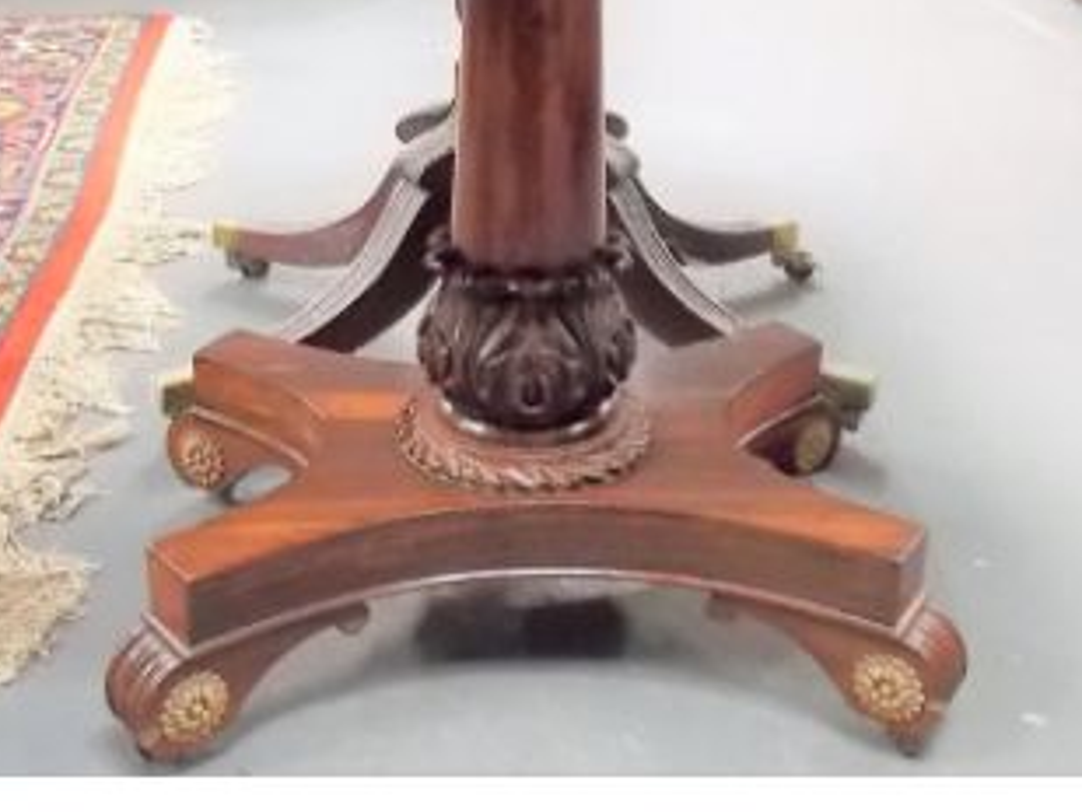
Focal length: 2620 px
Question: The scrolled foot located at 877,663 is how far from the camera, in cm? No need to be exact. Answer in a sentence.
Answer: The scrolled foot located at 877,663 sits about 168 centimeters away.

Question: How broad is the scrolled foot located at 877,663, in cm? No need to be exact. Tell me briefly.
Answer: Roughly 8 centimeters.

